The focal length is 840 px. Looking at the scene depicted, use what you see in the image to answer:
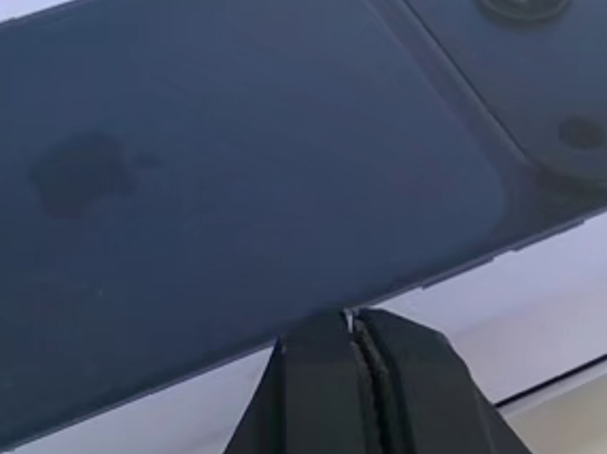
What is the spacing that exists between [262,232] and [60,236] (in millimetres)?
26

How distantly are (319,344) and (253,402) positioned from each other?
0.01 metres

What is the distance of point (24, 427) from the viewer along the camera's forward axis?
3.67 inches

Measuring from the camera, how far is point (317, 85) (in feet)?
0.40

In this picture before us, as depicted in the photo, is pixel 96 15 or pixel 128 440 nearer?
pixel 128 440

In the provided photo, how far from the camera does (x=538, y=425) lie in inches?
5.07

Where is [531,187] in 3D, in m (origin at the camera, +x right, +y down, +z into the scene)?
(0.030, -0.005, 0.112)

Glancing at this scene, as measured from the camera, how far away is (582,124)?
4.63 inches

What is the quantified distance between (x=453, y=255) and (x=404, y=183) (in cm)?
1.3

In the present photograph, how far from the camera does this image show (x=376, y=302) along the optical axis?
0.10 metres

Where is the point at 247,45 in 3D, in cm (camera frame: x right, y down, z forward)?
(-0.9, -2.7, 12.8)

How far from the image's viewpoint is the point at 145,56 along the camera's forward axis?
12.7cm

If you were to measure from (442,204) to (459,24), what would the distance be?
0.03 metres

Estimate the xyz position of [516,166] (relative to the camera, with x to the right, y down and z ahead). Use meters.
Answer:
(0.029, -0.008, 0.114)

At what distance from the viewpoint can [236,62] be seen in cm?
12.6

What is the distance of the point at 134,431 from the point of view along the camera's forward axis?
93 millimetres

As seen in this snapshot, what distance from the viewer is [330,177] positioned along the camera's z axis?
0.372 feet

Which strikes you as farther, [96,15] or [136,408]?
[96,15]
